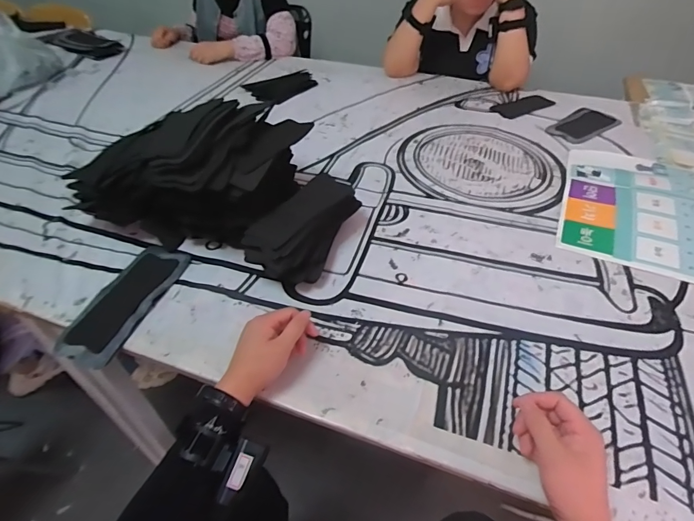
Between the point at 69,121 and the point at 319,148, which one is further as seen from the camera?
the point at 69,121

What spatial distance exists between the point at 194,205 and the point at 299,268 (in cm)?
24.6

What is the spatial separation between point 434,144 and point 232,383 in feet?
2.569

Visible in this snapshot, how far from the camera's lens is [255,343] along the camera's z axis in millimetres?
519

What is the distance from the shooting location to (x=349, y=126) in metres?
1.118

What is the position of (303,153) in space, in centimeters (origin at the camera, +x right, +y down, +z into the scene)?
(-10.6, -26.2, 98.4)

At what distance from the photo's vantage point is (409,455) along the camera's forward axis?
19.37 inches

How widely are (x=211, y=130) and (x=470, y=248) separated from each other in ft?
1.621

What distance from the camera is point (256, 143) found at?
684mm

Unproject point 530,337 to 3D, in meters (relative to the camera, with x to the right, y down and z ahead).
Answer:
(0.275, 0.116, 0.606)

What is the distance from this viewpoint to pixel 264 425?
109.0 cm

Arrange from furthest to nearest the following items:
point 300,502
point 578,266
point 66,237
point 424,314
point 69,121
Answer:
point 69,121
point 300,502
point 66,237
point 578,266
point 424,314

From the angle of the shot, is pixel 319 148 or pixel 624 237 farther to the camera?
pixel 319 148

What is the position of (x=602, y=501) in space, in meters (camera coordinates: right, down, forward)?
(0.251, 0.237, 0.397)

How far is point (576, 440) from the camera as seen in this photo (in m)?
0.420

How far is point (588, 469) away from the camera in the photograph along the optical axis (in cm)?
40.6

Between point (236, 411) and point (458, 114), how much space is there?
993 mm

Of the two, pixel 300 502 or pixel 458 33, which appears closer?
pixel 300 502

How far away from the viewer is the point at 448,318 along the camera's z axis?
0.634m

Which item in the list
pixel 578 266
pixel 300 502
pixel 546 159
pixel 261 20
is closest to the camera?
pixel 578 266

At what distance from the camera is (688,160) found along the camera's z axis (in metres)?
0.969

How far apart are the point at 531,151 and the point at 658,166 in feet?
0.899

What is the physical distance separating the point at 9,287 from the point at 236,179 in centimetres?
51.9
